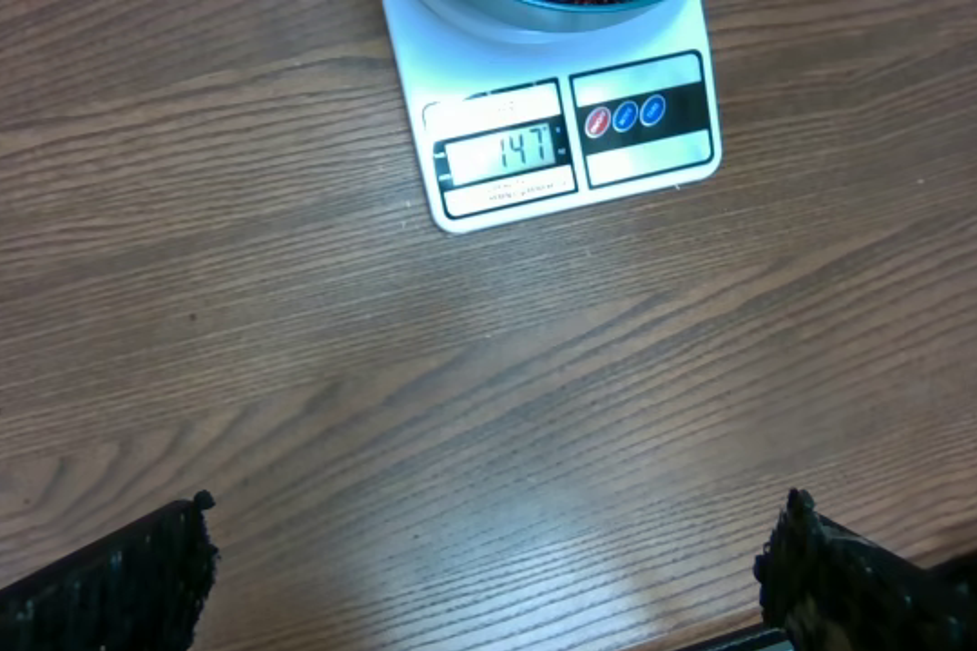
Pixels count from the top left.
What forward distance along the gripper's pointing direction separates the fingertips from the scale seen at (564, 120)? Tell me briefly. Something like 23.5 cm.
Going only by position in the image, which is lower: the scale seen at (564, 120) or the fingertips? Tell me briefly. In the image, the fingertips appear lower than the scale seen at (564, 120).
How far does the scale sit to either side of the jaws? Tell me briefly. Estimate: 3.2 cm right.
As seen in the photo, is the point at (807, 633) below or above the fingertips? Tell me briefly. In the photo, the point at (807, 633) is below the fingertips.
